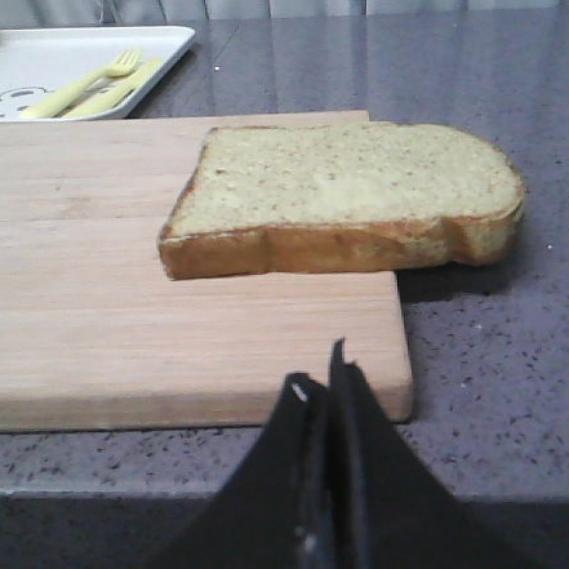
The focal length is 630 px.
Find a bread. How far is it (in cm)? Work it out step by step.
Position in the image: (343, 195)
Edges: (176, 204), (524, 190)
Apparent size = √((524 − 176)² + (204 − 190)²) = 348 px
Physical size ≈ 14.1 cm
Distance = focal length × physical size / apparent size = 630 × 14.1 / 348 = 25.5 cm
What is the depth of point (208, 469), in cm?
18.3
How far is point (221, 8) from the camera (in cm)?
72.4
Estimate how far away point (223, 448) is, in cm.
19.0
